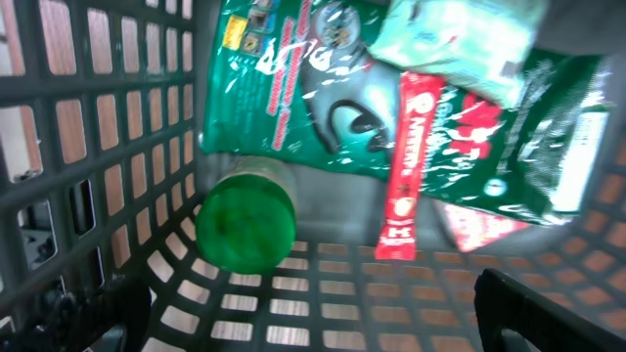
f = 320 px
**To aim at the red stick pack seen at [421, 86], where should the TCP go, across and up or down (millimetres)?**
Right by 81 millimeters / up by 28 millimeters.

**pointing line of jaws within 8 millimeters of the green packet seen at [303, 99]
Reply YES or NO.**
NO.

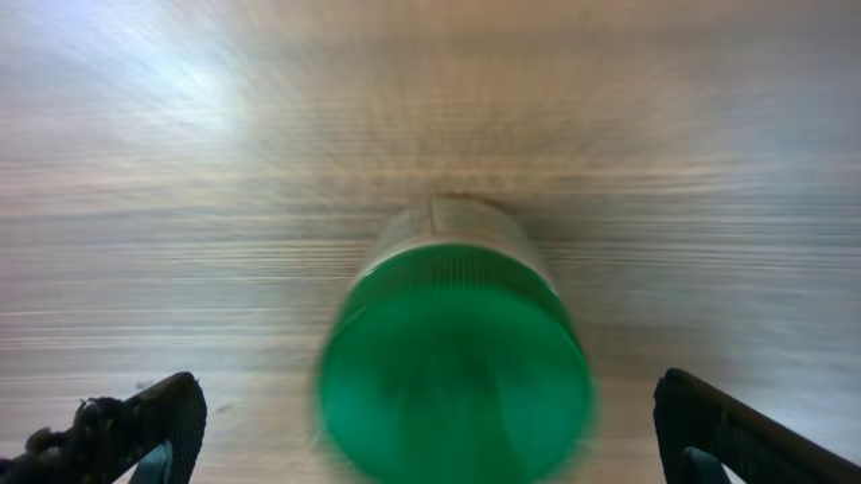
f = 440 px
**To aim at the green ribbed lid seen at [455, 395], where should the TCP go, across and up or down (millimetres)?**
Right by 5 millimeters / up by 5 millimeters.

